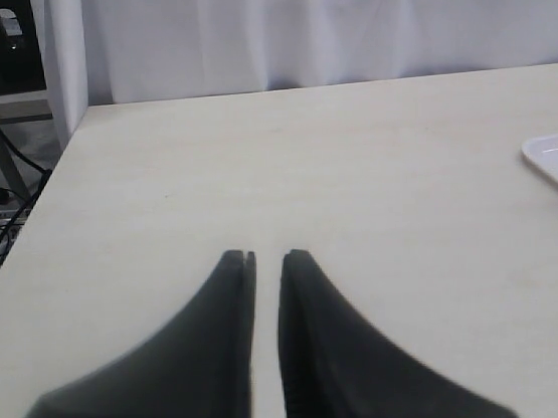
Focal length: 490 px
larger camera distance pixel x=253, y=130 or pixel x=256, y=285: Pixel x=253, y=130.
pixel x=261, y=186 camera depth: 48.1 cm.
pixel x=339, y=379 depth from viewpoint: 6.5 cm.
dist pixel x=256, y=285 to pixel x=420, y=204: 17.1 cm.
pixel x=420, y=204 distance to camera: 44.6 cm.
